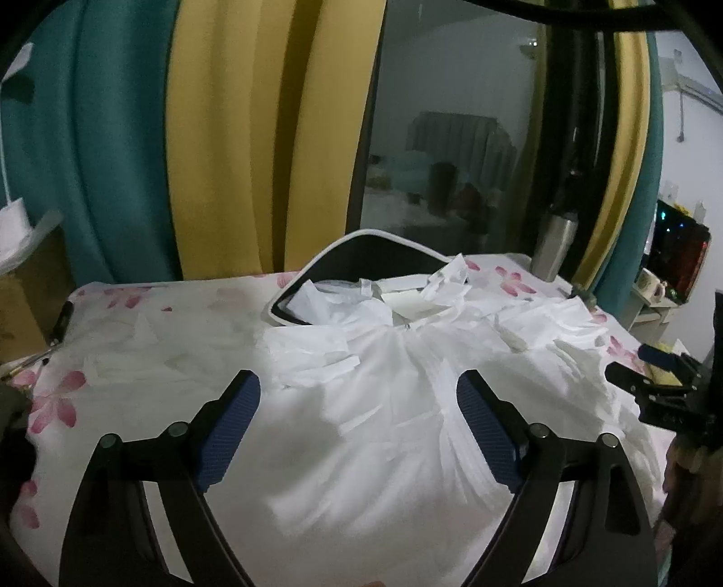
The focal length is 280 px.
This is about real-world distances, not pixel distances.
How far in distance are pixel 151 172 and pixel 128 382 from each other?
0.831ft

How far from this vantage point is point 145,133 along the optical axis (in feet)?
0.734

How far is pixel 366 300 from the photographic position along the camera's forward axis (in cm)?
33.3

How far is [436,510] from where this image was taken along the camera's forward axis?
15.2cm

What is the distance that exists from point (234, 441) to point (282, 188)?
346 mm

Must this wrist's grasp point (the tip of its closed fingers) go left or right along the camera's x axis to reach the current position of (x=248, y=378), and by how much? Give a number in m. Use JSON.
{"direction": "left", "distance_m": 0.042}

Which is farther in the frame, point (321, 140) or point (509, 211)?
point (509, 211)

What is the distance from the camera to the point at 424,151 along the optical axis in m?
0.669

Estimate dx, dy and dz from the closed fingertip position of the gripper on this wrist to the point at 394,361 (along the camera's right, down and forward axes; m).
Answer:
(0.037, 0.032, 0.151)

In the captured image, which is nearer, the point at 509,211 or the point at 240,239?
the point at 240,239

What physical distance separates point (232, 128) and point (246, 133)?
0.017 m

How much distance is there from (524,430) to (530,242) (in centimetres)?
105.9

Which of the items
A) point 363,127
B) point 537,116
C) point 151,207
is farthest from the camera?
point 537,116

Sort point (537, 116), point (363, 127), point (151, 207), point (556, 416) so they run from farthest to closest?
point (537, 116), point (363, 127), point (151, 207), point (556, 416)

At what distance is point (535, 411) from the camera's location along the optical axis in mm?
227

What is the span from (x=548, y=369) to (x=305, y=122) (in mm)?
418

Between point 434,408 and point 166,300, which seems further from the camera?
point 166,300

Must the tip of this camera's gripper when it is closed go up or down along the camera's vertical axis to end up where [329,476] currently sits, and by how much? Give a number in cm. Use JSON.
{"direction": "down", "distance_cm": 9.8}

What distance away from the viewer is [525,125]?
768 mm

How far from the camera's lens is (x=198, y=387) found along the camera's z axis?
215 mm

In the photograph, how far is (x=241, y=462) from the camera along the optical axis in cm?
17.0

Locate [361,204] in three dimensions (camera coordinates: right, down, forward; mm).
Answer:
(4, -166, 486)

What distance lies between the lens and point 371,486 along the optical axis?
16.9 cm

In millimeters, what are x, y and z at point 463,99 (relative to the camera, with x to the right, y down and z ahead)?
(301, -569, 615)

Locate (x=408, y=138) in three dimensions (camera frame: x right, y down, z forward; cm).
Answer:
(12.7, -40.6, 62.5)

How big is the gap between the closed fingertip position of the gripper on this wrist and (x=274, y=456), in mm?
119

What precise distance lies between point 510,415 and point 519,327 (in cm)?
30.7
